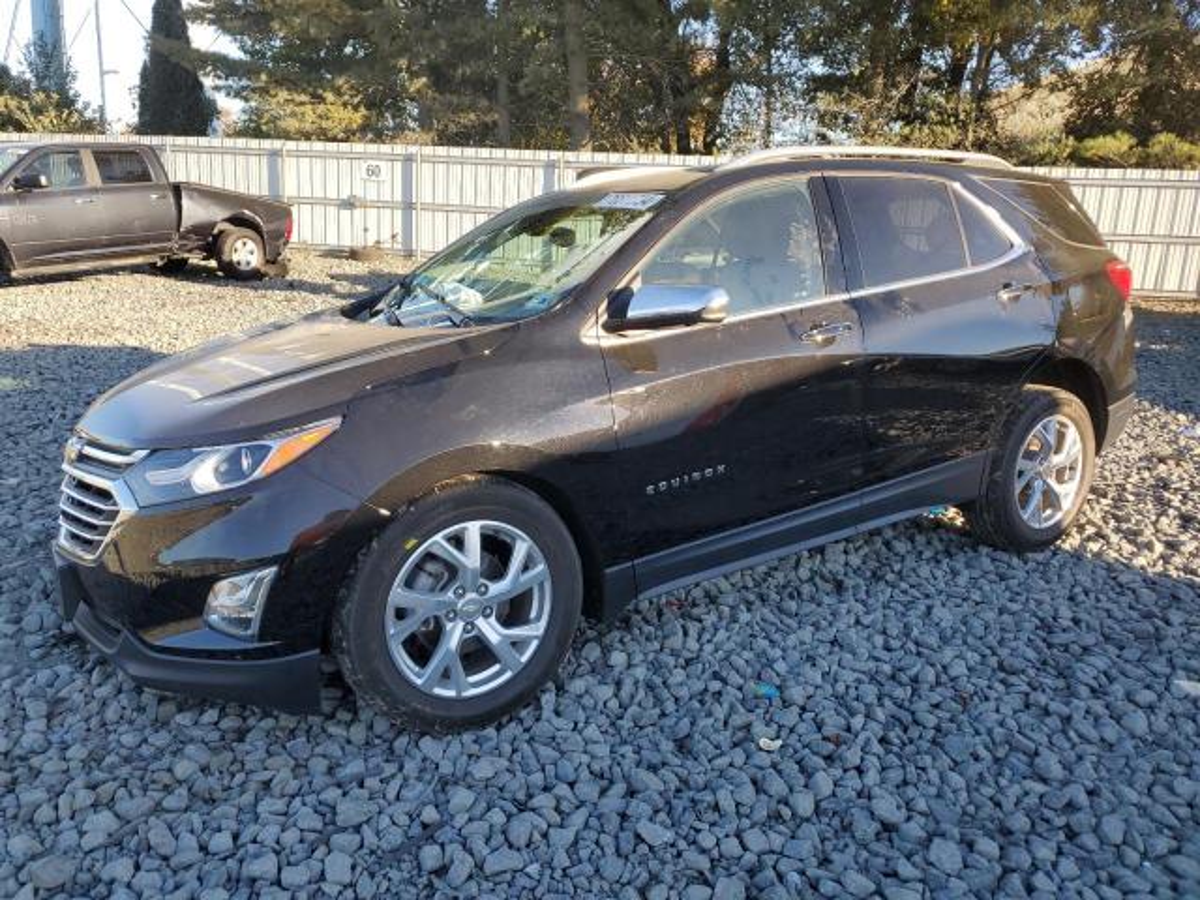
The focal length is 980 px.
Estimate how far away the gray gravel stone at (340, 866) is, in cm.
252.7
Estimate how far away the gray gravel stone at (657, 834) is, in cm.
265.8
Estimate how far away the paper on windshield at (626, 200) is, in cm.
383.4
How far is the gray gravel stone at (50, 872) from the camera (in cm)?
248.4
